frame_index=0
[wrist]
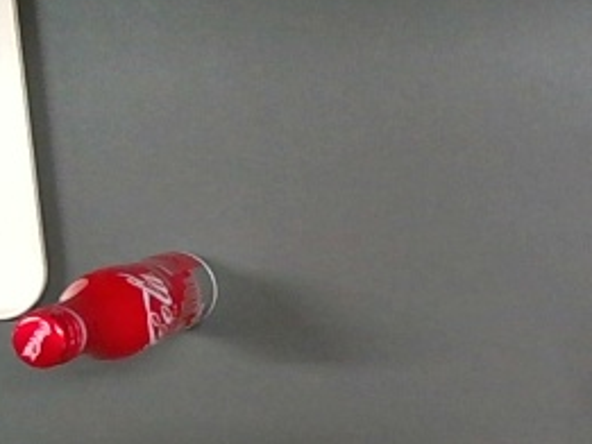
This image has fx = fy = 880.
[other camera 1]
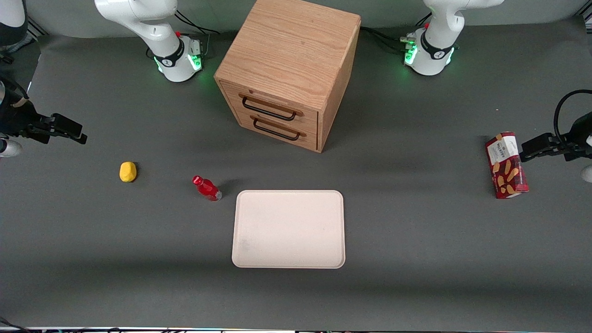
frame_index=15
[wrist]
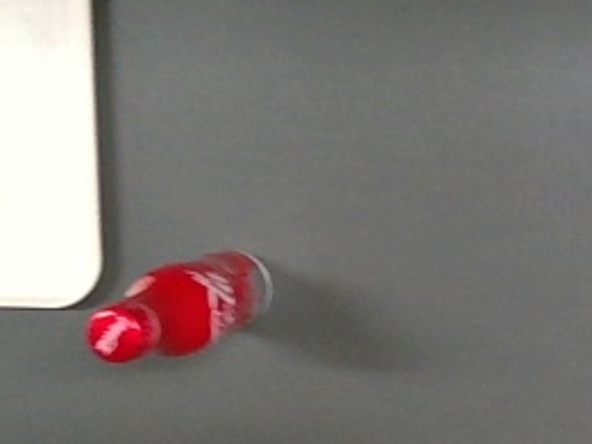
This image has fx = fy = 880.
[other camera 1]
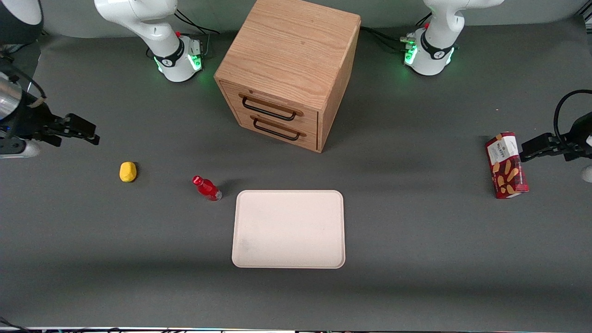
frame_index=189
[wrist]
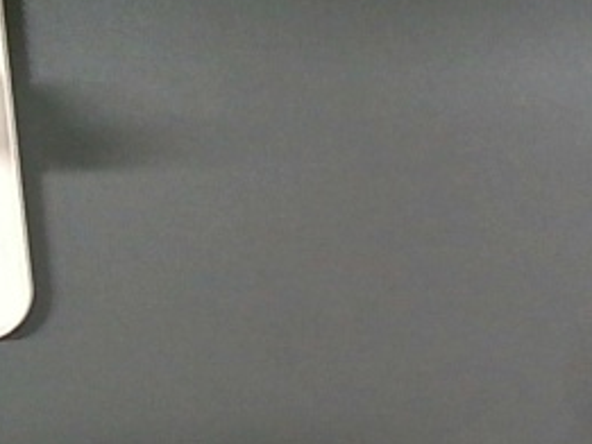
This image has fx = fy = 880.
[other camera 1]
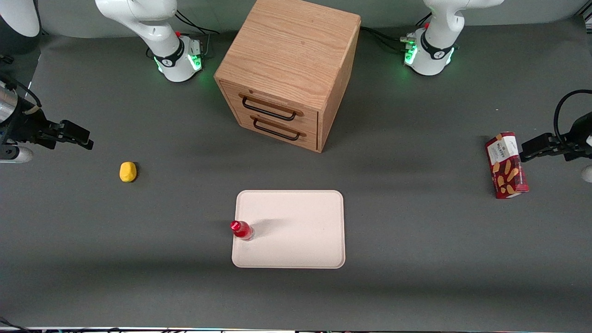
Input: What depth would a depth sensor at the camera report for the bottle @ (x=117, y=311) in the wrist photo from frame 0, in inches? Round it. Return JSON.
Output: {"answer_in": 19}
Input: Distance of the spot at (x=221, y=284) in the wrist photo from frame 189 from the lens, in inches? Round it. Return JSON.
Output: {"answer_in": 23}
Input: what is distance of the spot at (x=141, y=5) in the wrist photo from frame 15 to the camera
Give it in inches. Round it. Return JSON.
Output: {"answer_in": 24}
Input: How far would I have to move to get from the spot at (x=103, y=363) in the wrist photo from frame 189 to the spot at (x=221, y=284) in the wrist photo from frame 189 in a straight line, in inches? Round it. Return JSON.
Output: {"answer_in": 4}
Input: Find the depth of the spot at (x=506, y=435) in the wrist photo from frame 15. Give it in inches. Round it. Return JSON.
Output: {"answer_in": 22}
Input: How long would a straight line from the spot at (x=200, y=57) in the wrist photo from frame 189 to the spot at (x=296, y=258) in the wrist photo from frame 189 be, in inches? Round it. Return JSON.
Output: {"answer_in": 5}
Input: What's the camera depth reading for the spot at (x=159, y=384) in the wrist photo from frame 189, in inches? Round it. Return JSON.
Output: {"answer_in": 24}
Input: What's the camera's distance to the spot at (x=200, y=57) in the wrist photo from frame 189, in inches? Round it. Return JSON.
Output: {"answer_in": 23}
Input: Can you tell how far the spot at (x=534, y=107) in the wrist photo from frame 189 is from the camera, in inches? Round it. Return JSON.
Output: {"answer_in": 21}
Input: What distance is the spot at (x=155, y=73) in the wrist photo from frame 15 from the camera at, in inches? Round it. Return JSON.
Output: {"answer_in": 24}
